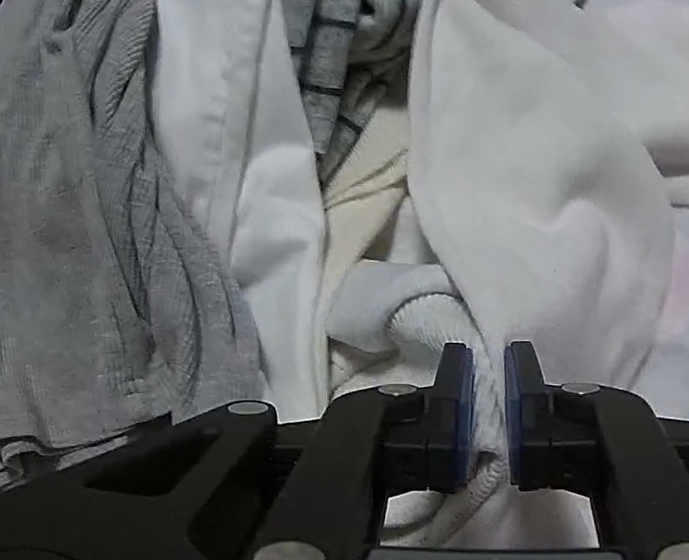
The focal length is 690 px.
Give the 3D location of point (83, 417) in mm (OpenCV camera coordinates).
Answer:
(-106, 56, 260)

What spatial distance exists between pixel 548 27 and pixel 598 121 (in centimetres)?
7.8

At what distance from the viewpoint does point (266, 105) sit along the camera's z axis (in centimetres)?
25.1

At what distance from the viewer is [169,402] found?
0.239m

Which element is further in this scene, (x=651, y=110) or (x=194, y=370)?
(x=651, y=110)

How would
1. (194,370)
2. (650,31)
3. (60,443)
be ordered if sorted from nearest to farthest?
(194,370)
(60,443)
(650,31)

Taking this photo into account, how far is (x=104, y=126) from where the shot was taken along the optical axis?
24.0cm

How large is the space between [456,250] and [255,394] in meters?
0.082

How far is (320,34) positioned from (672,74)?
0.603ft

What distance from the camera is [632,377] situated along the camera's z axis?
0.244 m

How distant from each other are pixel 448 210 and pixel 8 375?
192 millimetres

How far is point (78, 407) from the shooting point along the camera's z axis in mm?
260

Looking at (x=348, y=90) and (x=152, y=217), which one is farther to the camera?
(x=348, y=90)

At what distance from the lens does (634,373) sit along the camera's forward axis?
0.801 ft

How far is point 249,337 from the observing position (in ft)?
0.749

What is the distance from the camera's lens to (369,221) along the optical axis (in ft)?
0.880

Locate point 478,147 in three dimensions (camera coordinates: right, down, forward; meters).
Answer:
(0.048, -0.047, 0.241)

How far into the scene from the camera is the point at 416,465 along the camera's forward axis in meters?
0.099

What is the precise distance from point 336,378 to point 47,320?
0.123m

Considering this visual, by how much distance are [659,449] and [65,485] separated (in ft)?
0.243

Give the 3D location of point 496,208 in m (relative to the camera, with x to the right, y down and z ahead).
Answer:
(0.053, -0.025, 0.238)

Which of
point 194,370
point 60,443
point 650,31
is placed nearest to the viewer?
point 194,370
